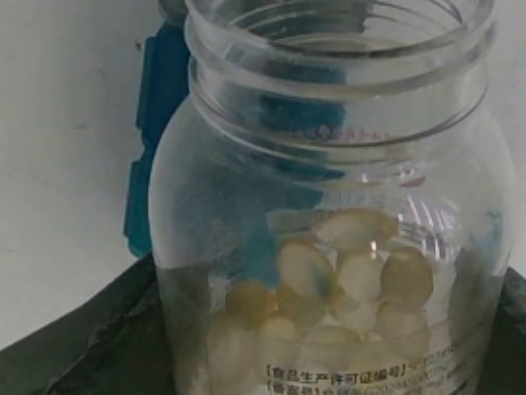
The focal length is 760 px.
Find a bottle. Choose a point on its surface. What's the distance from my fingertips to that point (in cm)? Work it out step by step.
Where the fingertips would meet: pixel (330, 259), depth ≈ 14.9 cm
Bottle: pixel (332, 189), depth ≈ 8.3 cm
Forward = object depth - fingertip depth = 8.3 - 14.9 = -6.6 cm
Right of the fingertips ≈ 0.0 cm
Down from the fingertips ≈ -1.6 cm
Straight-line distance = √(forward² + right² + down²) = √((-6.6)² + 0.0² + (-1.6)²) = 6.8 cm
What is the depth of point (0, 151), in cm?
18.5
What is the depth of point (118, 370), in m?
0.09
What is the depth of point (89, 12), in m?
0.17
